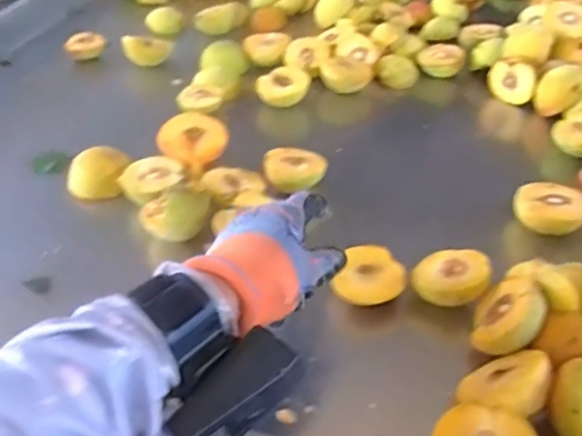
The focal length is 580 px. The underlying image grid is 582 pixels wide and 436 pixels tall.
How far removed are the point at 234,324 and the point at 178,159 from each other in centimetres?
32.4

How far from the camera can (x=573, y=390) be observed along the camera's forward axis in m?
0.363

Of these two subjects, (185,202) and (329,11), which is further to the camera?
(329,11)

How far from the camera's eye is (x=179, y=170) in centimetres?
57.8

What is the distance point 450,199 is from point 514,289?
17.4 cm

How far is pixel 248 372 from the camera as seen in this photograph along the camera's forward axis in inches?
11.52

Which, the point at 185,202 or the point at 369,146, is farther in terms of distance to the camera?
the point at 369,146

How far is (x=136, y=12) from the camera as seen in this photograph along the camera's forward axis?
103.4 centimetres

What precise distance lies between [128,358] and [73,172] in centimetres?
38.5

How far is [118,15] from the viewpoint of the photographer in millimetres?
1012

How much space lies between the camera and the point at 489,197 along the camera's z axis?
0.600m

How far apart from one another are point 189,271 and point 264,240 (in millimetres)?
63

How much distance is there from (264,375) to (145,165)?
34.5 centimetres

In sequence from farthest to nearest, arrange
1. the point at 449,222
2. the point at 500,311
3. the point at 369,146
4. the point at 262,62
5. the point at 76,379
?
1. the point at 262,62
2. the point at 369,146
3. the point at 449,222
4. the point at 500,311
5. the point at 76,379

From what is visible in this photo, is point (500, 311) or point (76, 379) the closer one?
point (76, 379)

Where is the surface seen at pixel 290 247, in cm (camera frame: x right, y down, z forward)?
(0.0, 1.9, 36.9)

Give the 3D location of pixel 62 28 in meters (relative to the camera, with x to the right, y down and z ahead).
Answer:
(-0.364, -0.302, 0.926)

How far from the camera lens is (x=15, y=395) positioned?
242 mm

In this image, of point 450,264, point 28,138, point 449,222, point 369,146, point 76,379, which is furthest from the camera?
point 28,138

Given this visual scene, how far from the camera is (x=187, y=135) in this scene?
2.045ft

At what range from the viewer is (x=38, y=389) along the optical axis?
0.807ft

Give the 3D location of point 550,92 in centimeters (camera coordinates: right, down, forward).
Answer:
(30.3, -14.7, 67.9)
